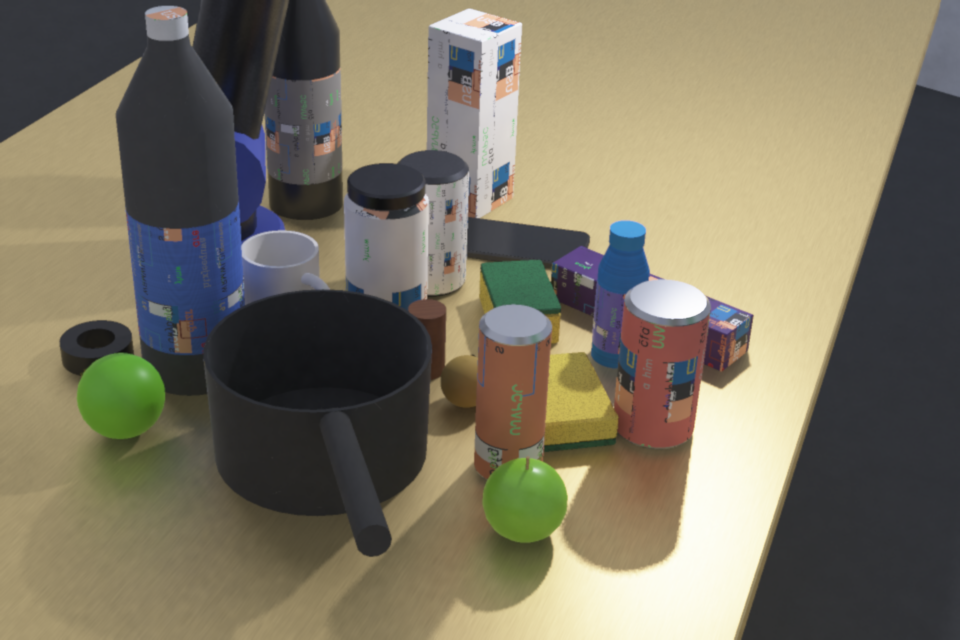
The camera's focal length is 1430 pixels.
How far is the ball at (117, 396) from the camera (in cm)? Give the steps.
Physical span ≈ 6.5 cm
Edge pixels: (77, 396), (164, 396)
Apparent span = 164 - 77 = 87 px
Distance from the camera = focal length * physical span / apparent span = 1430 * 6.5 / 87 = 106.8 cm
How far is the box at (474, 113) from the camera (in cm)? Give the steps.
Physical span ≈ 9.0 cm
Edge pixels: (427, 111), (516, 115)
Apparent span = sqrt((516 - 427)^2 + (115 - 111)^2) = 89 px
Distance from the camera = focal length * physical span / apparent span = 1430 * 9.0 / 89 = 144.6 cm
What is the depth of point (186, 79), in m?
1.058
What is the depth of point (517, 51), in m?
1.415
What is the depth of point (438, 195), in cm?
126.7
